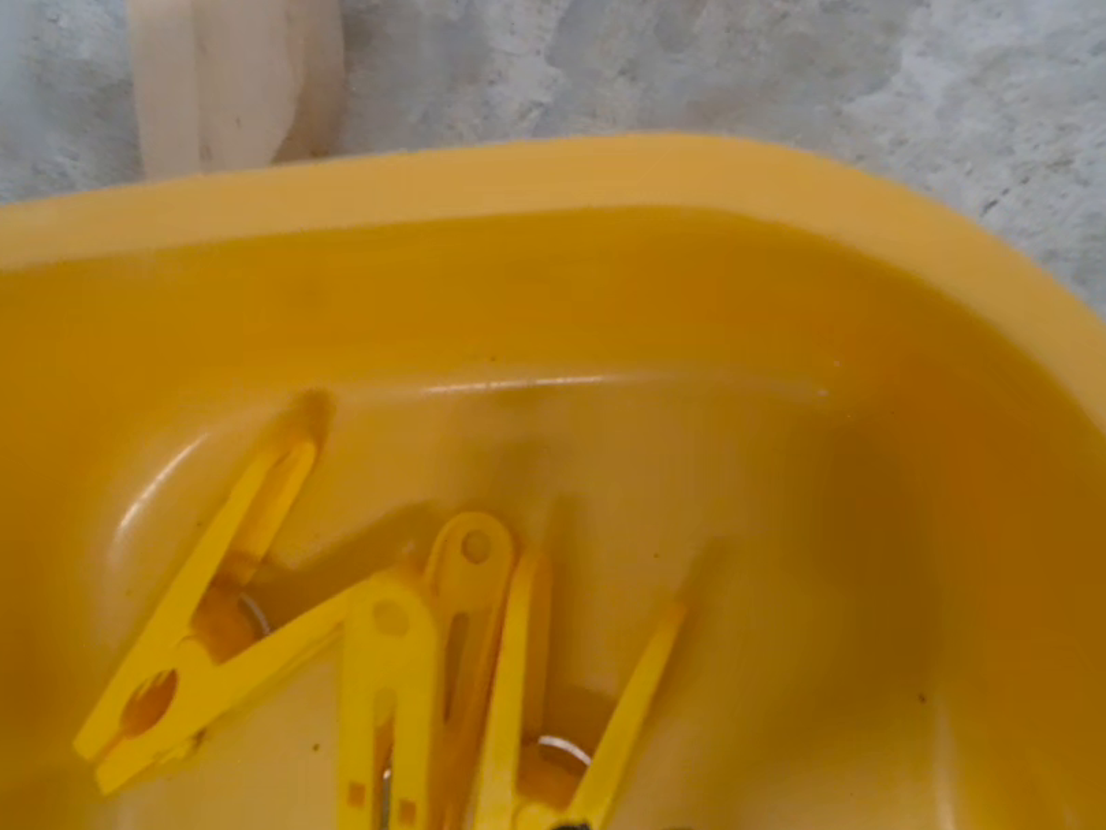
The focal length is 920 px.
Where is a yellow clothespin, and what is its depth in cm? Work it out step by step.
Pixel: (547, 780)
Endpoints: (477, 760), (610, 806)
Apparent span = √((610 - 477)² + (806 - 760)²) = 141 px
Physical span ≈ 2.0 cm
Depth = focal length · physical span / apparent span = 920 · 2.0 / 141 = 13.0 cm
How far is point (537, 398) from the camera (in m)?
0.14
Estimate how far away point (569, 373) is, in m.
0.14
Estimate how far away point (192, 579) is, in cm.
13.7
